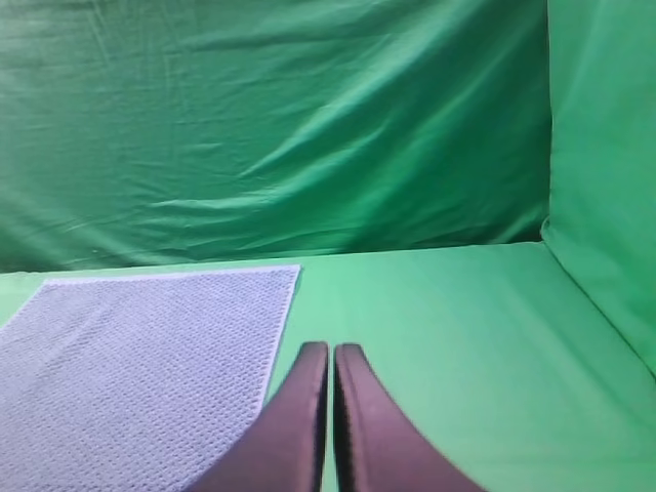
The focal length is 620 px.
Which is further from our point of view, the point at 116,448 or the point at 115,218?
the point at 115,218

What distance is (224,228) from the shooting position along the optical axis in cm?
84.7

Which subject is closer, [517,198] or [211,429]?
[211,429]

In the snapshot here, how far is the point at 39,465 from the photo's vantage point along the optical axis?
54.2 centimetres

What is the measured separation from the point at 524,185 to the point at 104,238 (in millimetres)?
568

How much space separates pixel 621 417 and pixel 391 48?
1.448 feet

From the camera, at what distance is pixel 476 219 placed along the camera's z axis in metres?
0.823

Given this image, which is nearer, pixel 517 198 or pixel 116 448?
pixel 116 448

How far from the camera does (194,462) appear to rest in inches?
20.80

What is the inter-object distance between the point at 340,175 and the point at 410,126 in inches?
4.10

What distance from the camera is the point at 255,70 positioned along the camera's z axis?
713 millimetres

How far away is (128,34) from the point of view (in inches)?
27.46

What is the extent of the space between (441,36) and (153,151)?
373 mm

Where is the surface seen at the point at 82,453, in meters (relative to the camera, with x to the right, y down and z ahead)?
(-0.205, 0.166, 0.550)

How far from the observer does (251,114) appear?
2.451 ft

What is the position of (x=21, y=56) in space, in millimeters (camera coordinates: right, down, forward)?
(-346, -242, 735)

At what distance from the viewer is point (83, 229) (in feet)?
2.847

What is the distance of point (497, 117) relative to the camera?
0.733 m

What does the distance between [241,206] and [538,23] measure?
0.413m

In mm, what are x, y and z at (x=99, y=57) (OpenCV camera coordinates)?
(-249, -237, 722)

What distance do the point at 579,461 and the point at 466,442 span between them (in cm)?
8.8
